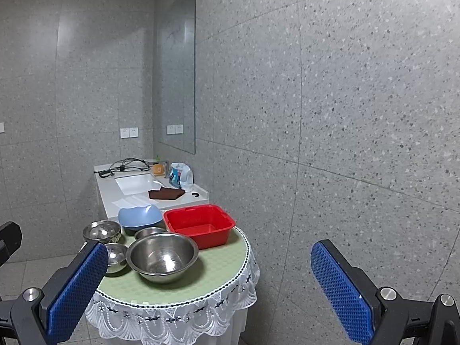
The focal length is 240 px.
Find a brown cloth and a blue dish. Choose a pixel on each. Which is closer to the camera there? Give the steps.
Brown cloth: at (165, 193), depth: about 149.9 cm
Blue dish: at (134, 218), depth: about 92.8 cm
Comparison: 92.8 < 149.9
Closer: blue dish
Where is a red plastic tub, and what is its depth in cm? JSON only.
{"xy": [196, 217], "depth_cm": 95.2}
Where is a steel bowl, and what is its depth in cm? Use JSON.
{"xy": [105, 231], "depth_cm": 80.2}
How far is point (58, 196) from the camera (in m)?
1.995
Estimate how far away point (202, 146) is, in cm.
145.2
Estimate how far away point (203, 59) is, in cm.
130.6
